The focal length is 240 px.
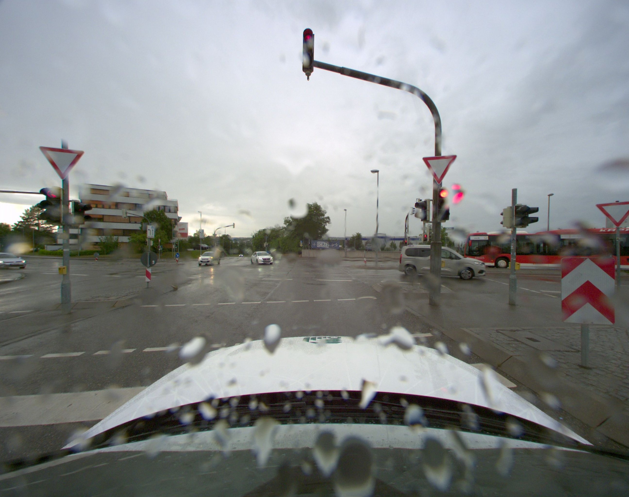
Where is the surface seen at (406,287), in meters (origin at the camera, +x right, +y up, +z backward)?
(3.09, -1.42, -8.28)

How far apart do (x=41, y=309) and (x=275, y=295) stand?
248 inches

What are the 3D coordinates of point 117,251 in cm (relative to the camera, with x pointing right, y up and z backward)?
(-4449, -94, -5206)

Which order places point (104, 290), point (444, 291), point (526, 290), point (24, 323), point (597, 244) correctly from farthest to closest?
point (597, 244)
point (104, 290)
point (444, 291)
point (24, 323)
point (526, 290)

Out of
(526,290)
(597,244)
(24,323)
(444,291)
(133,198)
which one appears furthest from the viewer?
(133,198)

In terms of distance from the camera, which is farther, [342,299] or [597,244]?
[597,244]

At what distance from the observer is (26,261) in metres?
22.3

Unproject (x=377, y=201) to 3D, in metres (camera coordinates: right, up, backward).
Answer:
(4.98, 3.82, -19.85)

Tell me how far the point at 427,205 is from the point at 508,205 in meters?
2.66

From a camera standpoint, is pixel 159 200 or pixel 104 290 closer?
pixel 104 290

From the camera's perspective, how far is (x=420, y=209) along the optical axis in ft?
21.4

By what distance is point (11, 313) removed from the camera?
6.14 m

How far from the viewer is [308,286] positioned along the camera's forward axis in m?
9.66

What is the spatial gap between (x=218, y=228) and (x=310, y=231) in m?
17.5

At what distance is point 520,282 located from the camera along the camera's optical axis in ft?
9.77

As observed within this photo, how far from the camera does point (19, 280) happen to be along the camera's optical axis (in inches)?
521

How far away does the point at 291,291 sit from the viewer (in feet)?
27.7

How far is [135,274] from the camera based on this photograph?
8622mm

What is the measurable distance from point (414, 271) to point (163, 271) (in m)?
12.3

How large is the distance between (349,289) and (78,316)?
7536mm

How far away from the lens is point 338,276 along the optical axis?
44.2 ft

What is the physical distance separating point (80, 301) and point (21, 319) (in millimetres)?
1266
